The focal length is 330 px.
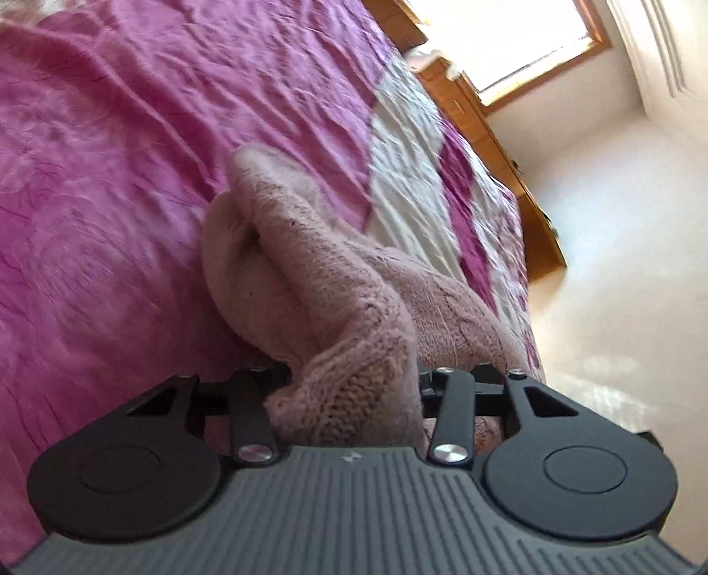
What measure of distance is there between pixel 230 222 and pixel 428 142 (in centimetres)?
86.0

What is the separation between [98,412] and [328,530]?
0.413 feet

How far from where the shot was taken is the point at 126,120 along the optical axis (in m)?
0.178

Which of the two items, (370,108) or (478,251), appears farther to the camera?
(478,251)

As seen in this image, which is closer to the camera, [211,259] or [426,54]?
[211,259]

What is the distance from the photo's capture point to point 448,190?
0.866 metres

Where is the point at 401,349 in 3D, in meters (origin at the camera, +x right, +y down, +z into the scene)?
(0.013, 0.020, 0.091)

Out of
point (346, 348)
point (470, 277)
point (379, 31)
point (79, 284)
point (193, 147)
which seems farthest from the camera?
point (379, 31)

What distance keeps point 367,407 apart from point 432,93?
235.5cm

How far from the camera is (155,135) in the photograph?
19.4cm

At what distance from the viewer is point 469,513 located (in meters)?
0.043

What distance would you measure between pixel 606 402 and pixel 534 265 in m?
1.170

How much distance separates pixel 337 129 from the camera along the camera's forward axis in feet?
1.505

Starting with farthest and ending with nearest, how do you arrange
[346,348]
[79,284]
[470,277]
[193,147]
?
[470,277], [193,147], [79,284], [346,348]

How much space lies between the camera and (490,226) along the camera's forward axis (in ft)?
3.540

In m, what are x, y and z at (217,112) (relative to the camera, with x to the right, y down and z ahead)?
(-0.127, -0.155, 0.262)

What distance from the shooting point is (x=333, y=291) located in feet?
0.344

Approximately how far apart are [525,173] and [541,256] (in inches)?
41.31

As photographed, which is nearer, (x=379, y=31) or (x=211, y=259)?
(x=211, y=259)

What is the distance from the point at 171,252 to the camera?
0.580ft

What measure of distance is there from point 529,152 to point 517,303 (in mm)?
2356

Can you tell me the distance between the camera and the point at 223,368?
0.172 metres

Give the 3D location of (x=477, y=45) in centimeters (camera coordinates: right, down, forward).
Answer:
(101.6, -191.6, 208.9)
